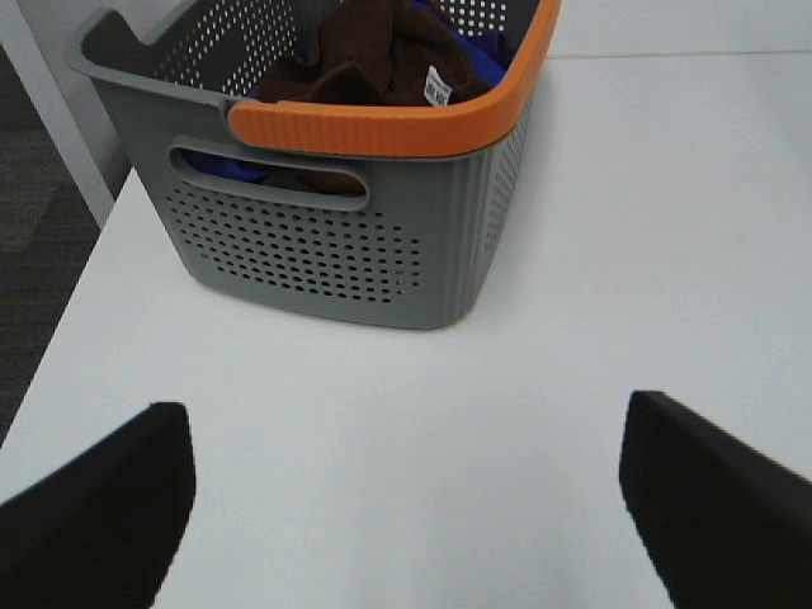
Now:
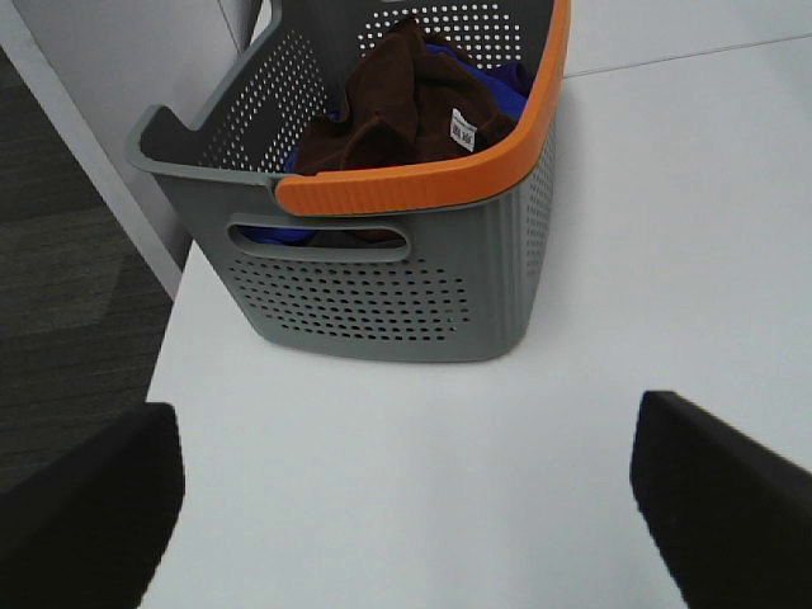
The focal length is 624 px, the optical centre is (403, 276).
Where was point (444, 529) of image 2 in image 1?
[365, 497]
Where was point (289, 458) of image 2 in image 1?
[210, 409]
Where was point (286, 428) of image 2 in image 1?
[210, 377]
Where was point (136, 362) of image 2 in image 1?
[58, 298]
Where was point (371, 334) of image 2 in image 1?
[313, 287]
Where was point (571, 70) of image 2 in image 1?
[554, 51]
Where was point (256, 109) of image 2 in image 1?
[219, 36]
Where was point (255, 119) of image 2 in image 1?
[216, 47]
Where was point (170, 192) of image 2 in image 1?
[110, 103]
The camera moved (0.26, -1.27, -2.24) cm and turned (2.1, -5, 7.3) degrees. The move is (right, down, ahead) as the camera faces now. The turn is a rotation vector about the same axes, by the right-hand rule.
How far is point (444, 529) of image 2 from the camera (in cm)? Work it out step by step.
Match in image 1: (365, 497)
Lens distortion: small
Corrected for the turn = (365, 497) rotated by (-2.1, 5, -7.3) degrees = (449, 523)
Disparity in y = 523 - 529 = -6 px, too small to triangulate
Estimated depth ≈ 39.3 cm
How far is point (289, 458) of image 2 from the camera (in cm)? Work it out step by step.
Match in image 1: (210, 409)
Lens distortion: small
Corrected for the turn = (210, 409) rotated by (-2.1, 5, -7.3) degrees = (286, 450)
Disparity in y = 450 - 458 = -8 px, too small to triangulate
Estimated depth ≈ 44.8 cm
